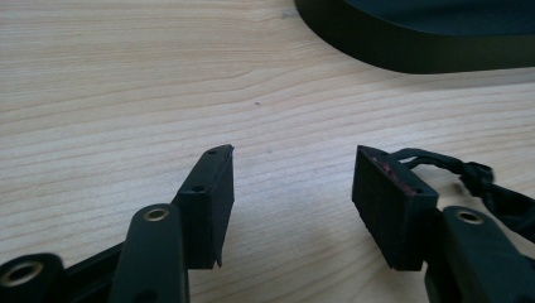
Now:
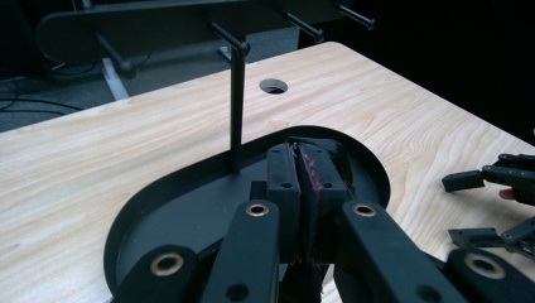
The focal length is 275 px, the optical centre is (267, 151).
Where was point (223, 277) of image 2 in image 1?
on the gripper
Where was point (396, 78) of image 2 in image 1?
out of view
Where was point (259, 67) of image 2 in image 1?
out of view
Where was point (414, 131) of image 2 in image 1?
out of view
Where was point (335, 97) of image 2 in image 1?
out of view
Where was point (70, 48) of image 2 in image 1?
moved
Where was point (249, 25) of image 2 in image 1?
out of view
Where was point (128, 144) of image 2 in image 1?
out of view
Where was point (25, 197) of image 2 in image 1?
out of view
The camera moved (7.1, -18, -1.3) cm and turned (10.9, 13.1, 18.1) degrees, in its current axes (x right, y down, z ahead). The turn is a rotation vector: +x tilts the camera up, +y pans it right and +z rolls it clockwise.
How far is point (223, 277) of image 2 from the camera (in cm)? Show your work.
In image 1: it moves with the camera, so can't triangulate
Depth ≈ 5.0 cm
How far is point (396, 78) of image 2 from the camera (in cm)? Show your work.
In image 1: out of view, so can't triangulate
Depth ≈ 53.4 cm
